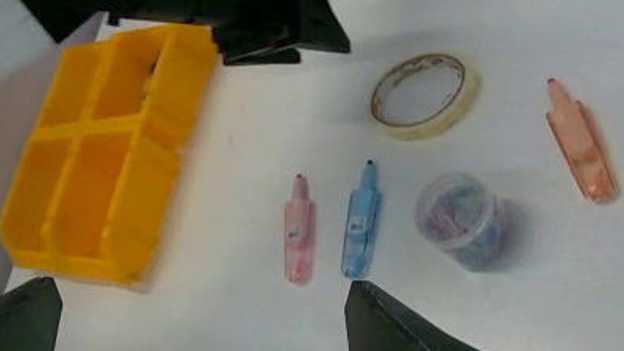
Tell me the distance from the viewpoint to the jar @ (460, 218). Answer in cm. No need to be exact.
47
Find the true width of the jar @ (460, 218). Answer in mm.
71
